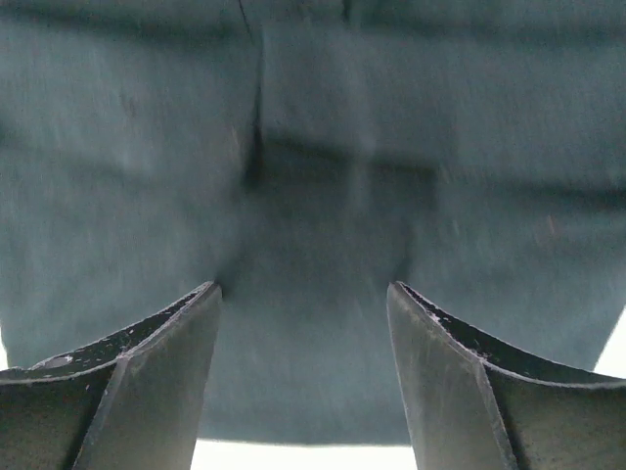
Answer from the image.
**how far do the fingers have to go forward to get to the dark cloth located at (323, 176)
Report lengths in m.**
0.019 m

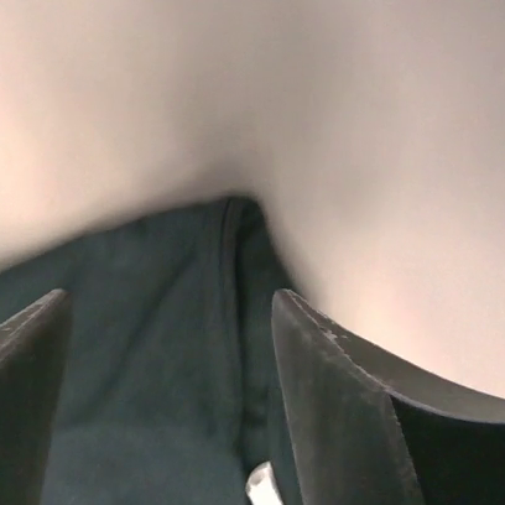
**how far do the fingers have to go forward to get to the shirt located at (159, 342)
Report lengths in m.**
0.015 m

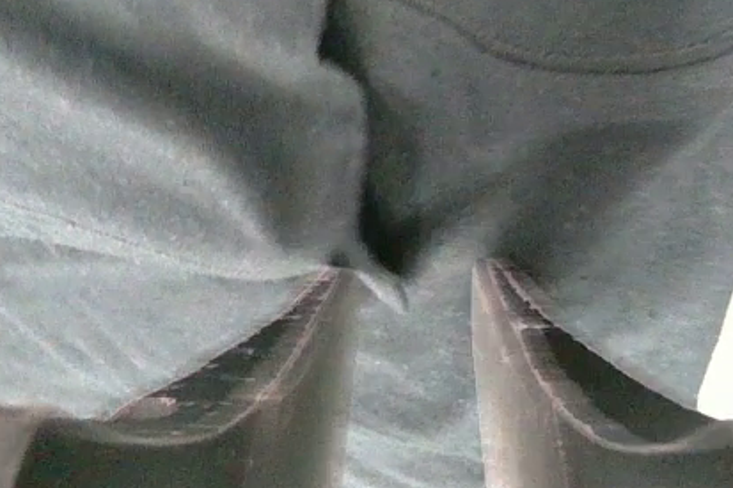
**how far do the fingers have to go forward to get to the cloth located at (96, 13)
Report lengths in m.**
0.040 m

